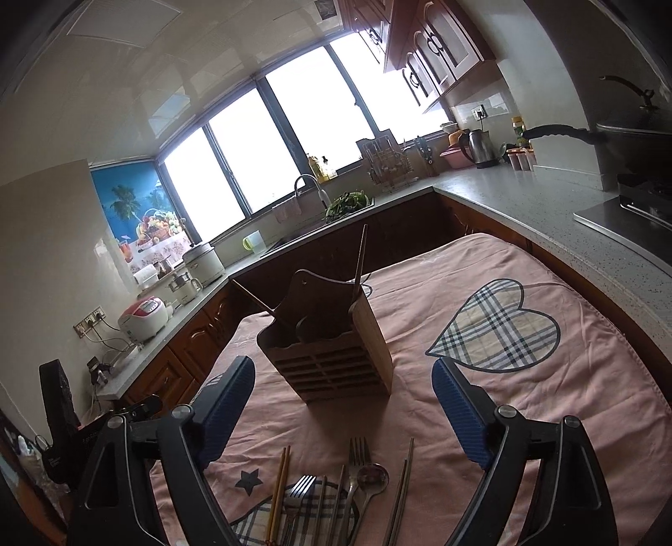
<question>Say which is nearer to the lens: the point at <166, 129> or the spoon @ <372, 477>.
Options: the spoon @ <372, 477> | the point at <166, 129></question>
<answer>the spoon @ <372, 477></answer>
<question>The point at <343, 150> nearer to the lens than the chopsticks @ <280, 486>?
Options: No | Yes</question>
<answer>No</answer>
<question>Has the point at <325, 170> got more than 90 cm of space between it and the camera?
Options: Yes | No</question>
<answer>Yes</answer>
